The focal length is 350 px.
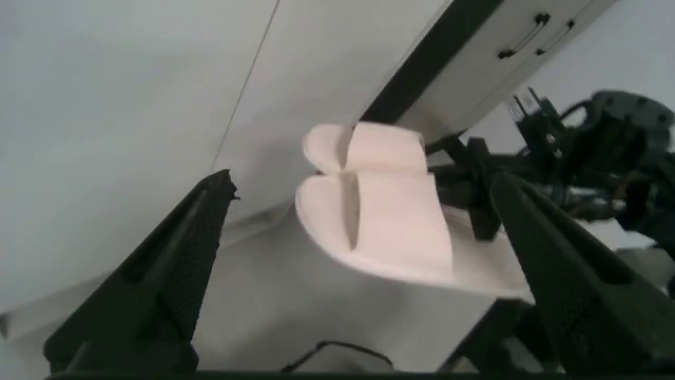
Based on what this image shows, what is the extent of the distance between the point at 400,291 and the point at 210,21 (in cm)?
76.3

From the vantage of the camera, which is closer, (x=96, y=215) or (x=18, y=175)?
(x=18, y=175)

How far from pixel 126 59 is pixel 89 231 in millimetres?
132

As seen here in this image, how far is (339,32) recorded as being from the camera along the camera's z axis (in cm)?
26.5

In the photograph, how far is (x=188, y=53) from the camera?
18.6 centimetres

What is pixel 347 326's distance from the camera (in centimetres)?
71.2

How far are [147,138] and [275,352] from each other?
52.3 centimetres

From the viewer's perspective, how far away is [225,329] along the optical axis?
0.610m

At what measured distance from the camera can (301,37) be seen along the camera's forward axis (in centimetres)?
24.0

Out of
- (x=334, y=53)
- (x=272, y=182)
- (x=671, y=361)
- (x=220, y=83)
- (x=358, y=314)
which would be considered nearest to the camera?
(x=671, y=361)

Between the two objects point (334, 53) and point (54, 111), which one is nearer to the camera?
point (54, 111)

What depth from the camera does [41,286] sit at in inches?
9.52

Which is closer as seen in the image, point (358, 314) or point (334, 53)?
point (334, 53)

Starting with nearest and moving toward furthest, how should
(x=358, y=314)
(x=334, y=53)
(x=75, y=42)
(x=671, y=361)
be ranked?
(x=671, y=361)
(x=75, y=42)
(x=334, y=53)
(x=358, y=314)

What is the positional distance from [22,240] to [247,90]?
0.529 ft

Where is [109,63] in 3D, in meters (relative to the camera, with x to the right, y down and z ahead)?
(-0.105, -0.060, 0.160)

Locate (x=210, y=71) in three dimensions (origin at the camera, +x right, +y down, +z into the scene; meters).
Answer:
(-0.074, -0.073, 0.207)

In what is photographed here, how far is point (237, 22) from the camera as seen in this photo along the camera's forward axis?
0.193 metres

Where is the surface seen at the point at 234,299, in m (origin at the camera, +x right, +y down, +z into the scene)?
(-0.187, 0.199, 0.646)

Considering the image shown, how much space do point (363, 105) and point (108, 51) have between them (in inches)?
10.68

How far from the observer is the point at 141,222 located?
0.880 feet

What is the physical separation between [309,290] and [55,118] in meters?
0.616

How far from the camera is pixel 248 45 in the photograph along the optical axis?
0.697 feet
